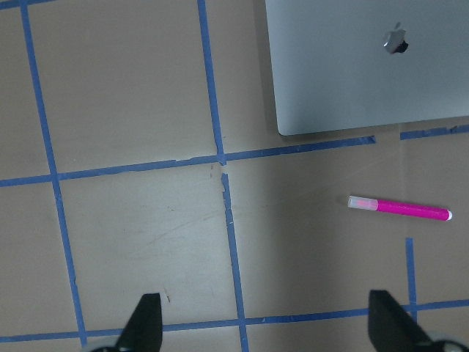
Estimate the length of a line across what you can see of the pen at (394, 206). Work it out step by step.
True span ≈ 13.6 cm
Opposite edges: (348, 200), (451, 215)
Span in the image = √((451 − 348)² + (215 − 200)²) = 104 px
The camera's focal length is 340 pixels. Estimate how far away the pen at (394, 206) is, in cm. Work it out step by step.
Depth = focal length × true span / span in the image = 340 × 13.6 / 104 = 44.5 cm
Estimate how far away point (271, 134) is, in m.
0.457
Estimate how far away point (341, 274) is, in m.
0.475
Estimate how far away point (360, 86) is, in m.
0.434
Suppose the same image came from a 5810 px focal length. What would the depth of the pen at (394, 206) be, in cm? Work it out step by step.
Depth = focal length × true span / span in the image = 5810 × 13.6 / 104 = 759.8 cm
